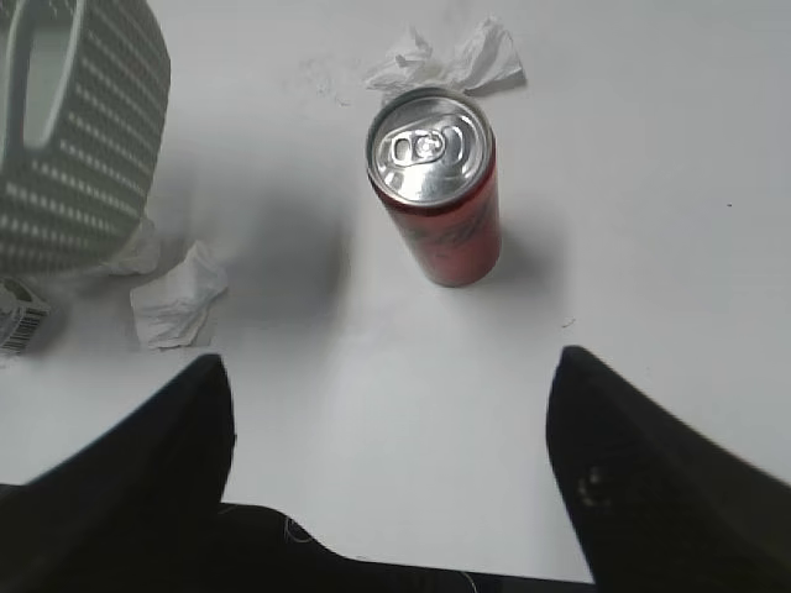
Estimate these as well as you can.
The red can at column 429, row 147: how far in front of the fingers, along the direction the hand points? 149 mm
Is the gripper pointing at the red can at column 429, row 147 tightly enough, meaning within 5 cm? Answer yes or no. Yes
